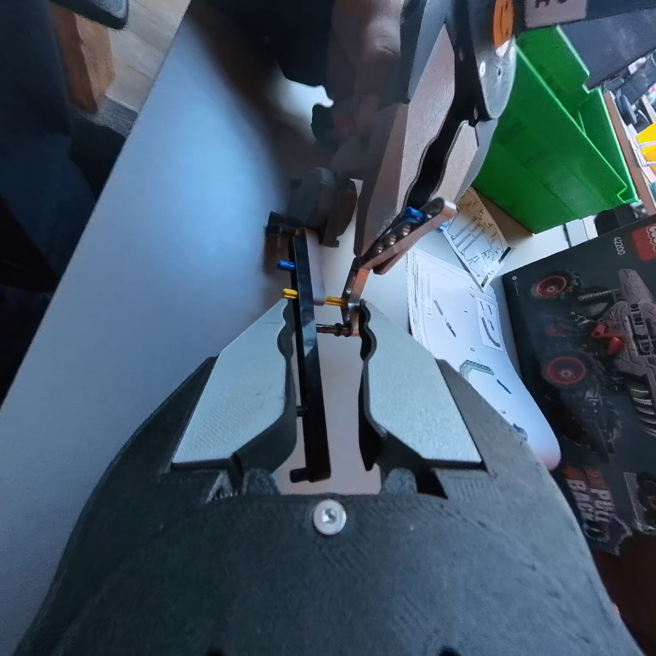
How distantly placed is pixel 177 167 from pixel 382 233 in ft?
0.421

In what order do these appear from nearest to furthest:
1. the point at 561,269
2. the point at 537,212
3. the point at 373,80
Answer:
the point at 373,80
the point at 561,269
the point at 537,212

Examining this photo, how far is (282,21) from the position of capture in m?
0.196

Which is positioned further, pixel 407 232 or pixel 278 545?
pixel 407 232

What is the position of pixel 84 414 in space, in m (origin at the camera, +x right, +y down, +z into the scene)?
(-0.101, 0.036, 0.115)

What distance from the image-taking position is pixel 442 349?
0.230 metres

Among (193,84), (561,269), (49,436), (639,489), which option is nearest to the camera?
(49,436)

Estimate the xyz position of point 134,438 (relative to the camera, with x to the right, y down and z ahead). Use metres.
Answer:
(-0.047, 0.027, 0.068)

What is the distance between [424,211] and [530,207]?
34.1cm

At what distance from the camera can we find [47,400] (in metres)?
0.110

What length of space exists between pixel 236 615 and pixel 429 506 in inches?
1.38

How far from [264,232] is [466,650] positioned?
0.189 metres

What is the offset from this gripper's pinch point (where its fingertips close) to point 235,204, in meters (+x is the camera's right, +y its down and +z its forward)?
(-0.059, -0.065, 0.023)

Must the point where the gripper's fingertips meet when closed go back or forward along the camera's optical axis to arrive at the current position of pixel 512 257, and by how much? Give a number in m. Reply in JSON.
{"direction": "forward", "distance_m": 0.200}

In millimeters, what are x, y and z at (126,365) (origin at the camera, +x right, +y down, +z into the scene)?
(-92, 17, 126)

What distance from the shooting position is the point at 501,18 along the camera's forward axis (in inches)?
5.55

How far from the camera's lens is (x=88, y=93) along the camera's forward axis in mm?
828

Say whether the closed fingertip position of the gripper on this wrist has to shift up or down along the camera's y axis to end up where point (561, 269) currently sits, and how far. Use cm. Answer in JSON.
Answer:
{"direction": "up", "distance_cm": 4.4}

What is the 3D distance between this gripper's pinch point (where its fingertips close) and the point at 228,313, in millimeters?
56

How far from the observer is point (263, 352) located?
0.096 metres

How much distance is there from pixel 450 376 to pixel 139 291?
0.475 feet

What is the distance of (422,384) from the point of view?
0.084 meters

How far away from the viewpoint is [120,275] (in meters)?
0.134

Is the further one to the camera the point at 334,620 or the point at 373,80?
the point at 373,80

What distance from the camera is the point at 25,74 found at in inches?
5.29

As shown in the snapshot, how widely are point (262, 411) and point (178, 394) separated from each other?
0.085ft

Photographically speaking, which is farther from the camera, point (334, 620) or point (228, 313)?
point (228, 313)
